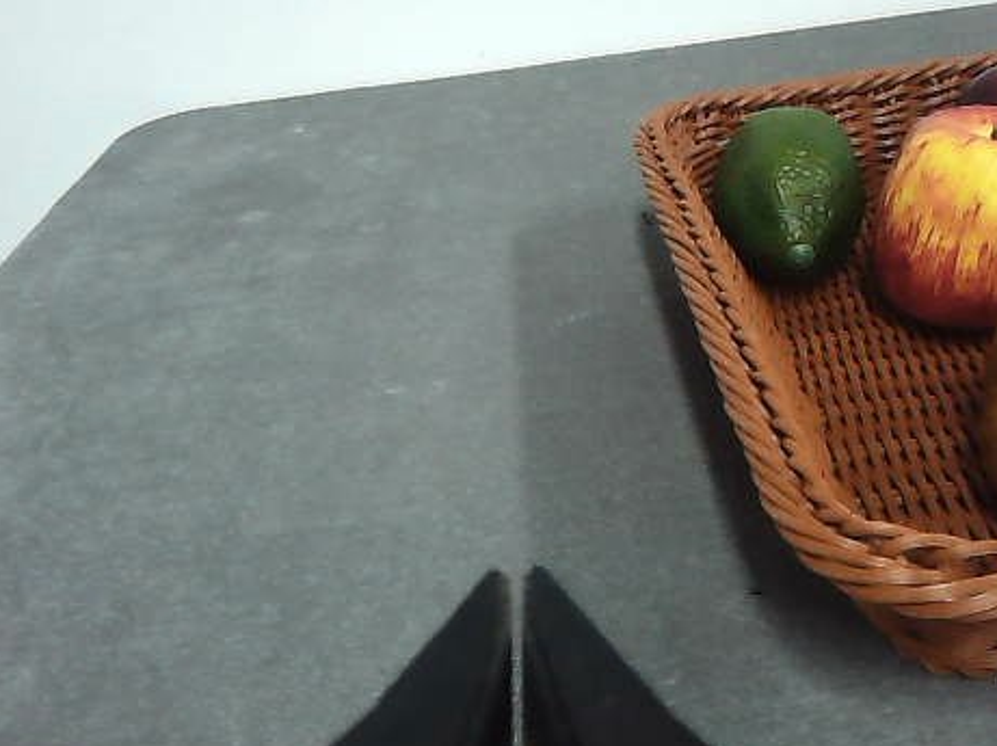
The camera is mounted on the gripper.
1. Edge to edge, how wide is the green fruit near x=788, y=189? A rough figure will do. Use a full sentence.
To grasp the green fruit near x=788, y=189, the gripper must open about 0.05 meters.
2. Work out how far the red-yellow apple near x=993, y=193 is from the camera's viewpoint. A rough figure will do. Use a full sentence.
The red-yellow apple near x=993, y=193 has a depth from the camera of 0.30 meters.
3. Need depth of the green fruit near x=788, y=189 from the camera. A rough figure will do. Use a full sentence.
From the viewpoint of this photo, the green fruit near x=788, y=189 is 0.35 meters away.
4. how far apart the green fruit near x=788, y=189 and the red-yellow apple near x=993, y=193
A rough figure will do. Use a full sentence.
Going straight from the green fruit near x=788, y=189 to the red-yellow apple near x=993, y=193 covers 0.07 meters.
